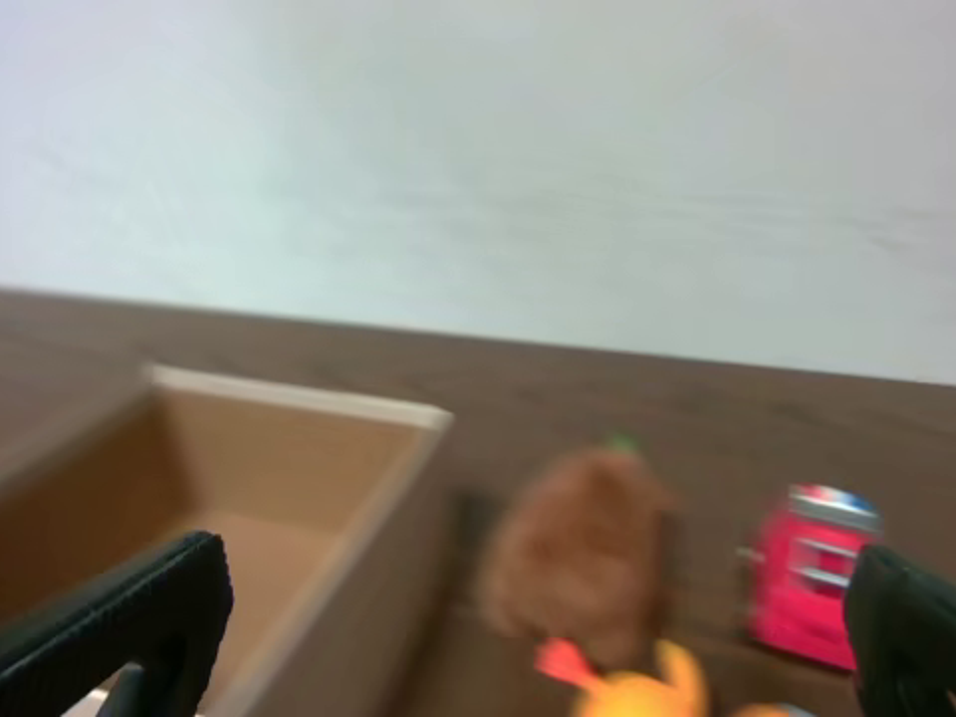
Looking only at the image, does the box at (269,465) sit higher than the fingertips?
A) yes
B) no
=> A
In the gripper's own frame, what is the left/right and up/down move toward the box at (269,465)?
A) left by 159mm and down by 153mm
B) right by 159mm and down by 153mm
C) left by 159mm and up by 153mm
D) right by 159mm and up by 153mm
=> A
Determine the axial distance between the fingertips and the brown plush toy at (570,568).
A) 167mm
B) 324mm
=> A
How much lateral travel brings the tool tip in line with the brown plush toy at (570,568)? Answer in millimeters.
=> right by 19mm
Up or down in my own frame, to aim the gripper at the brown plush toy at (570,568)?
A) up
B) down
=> B
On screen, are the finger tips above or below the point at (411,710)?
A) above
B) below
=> A
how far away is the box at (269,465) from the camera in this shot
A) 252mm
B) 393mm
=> B
